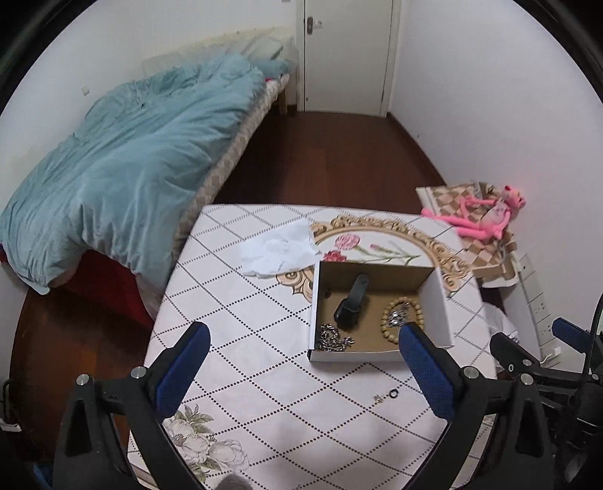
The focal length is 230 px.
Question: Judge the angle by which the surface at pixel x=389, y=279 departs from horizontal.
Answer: 86°

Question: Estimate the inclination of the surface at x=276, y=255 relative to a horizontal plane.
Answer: 3°

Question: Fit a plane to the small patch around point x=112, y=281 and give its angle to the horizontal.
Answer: 77°

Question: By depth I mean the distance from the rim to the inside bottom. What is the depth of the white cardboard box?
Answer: 6.9 centimetres

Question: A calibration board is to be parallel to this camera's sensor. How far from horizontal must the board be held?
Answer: 39°

